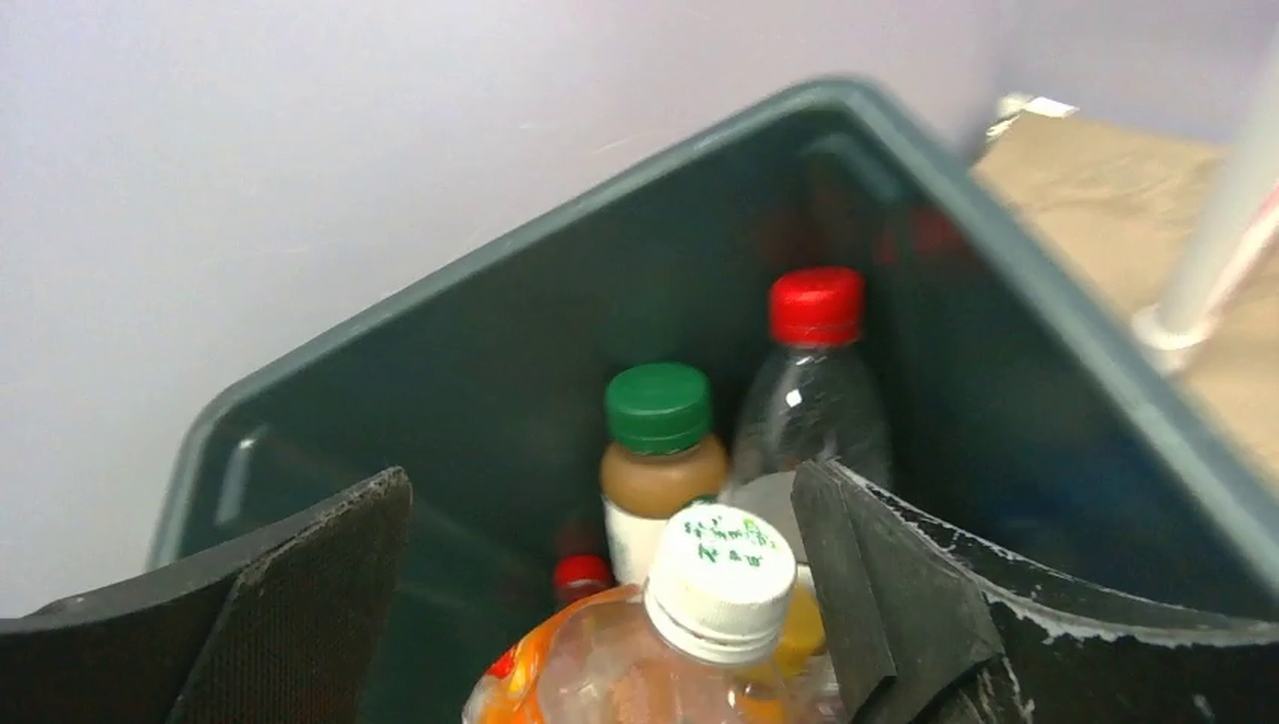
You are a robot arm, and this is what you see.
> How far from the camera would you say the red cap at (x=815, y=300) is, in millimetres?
225 millimetres
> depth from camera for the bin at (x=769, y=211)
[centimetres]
22.0 centimetres
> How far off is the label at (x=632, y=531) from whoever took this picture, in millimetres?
259 millimetres
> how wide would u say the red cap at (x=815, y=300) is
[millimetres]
32 millimetres
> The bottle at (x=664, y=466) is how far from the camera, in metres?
0.251 metres
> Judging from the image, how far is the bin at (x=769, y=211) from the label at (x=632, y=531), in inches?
5.2 inches
